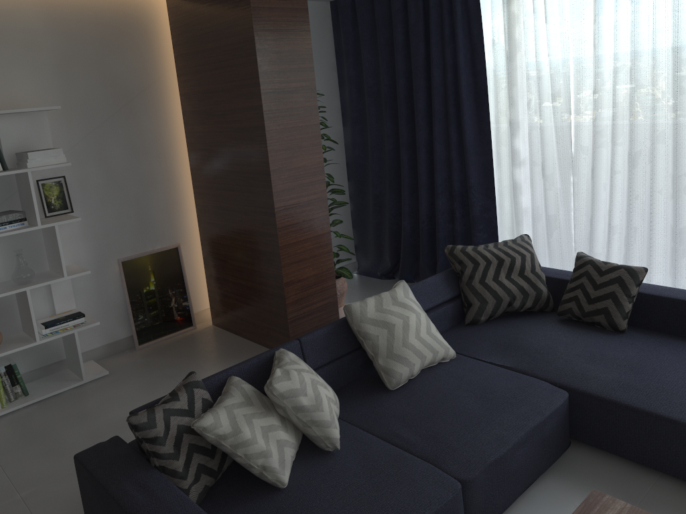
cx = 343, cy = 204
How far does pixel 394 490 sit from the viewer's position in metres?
2.13

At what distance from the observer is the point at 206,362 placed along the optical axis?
4080mm

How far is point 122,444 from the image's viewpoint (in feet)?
7.38

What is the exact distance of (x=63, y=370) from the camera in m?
4.11

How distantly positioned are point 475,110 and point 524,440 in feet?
8.83

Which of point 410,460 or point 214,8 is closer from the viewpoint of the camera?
point 410,460

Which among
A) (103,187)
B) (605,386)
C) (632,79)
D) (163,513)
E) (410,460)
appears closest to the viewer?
(163,513)

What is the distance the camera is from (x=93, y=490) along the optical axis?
2.10 meters

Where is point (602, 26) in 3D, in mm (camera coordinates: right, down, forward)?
(1634, -1120, 3725)

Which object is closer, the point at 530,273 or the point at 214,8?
the point at 530,273

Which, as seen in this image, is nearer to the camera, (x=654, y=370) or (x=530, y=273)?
(x=654, y=370)

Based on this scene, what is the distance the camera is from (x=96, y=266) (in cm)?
422

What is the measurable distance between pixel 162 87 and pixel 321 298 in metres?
1.99

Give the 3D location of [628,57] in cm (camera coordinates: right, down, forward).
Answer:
(179, -92, 372)

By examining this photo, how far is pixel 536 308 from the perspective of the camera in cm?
355

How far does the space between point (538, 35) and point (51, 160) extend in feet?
10.9

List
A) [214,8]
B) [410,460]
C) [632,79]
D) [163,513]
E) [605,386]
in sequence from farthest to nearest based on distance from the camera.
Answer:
[214,8] → [632,79] → [605,386] → [410,460] → [163,513]

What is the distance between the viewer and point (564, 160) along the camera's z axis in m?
4.12

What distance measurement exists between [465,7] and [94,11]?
265cm

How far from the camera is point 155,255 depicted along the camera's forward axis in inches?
178

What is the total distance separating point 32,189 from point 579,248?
363 cm

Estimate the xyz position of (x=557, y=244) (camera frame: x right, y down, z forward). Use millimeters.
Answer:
(1550, 293, 4285)

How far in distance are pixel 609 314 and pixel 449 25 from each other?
2.44 meters
